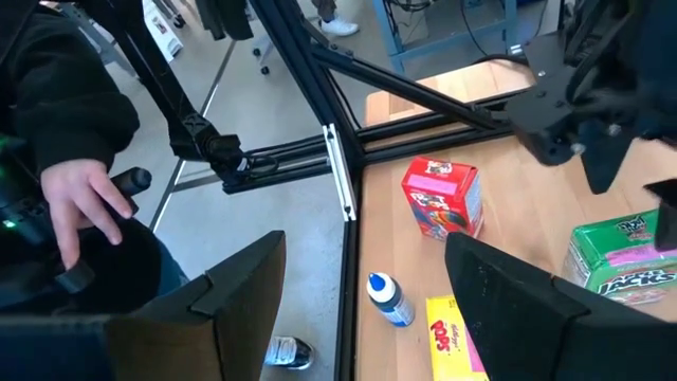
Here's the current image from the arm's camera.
camera to the surface at (433, 97) distance pls
47.8 cm

camera to the surface at (641, 151) distance pls
42.5 cm

camera to the surface at (528, 241) distance pls
41.6 cm

camera to the surface at (434, 22) distance pls
185.2 cm

camera to the surface at (345, 125) distance pls
53.4 cm

camera to the surface at (331, 249) distance pls
155.7 cm

How far does the camera sit from the surface at (394, 216)?
51.7 cm

Give me the direct distance from the surface at (394, 216) to the surface at (528, 241).
18.0 cm

